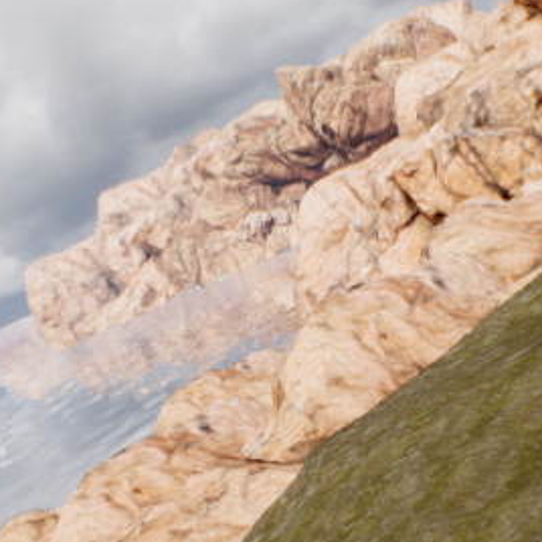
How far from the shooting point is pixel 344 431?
95.0 ft

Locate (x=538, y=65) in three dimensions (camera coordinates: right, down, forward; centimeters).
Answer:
(2654, -1939, 6740)

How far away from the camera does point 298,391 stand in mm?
33163

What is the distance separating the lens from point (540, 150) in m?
66.3

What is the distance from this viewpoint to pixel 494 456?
14.8 m

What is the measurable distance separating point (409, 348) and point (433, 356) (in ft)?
4.39

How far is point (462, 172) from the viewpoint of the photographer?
7068cm

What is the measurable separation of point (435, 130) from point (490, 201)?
2027 centimetres

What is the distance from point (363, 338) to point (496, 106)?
4404 centimetres

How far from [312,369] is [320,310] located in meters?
4.64

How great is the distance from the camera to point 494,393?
59.9 feet

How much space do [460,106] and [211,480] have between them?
56163 millimetres

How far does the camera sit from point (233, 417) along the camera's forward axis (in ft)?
135

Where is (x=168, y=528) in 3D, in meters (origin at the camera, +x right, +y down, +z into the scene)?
(-4.28, 10.86, 25.79)

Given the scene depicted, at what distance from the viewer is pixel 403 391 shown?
97.2 feet

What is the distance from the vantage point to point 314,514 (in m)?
20.5

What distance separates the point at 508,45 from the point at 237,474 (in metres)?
71.3

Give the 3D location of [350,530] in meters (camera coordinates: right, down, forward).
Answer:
(2.26, 7.34, 17.09)
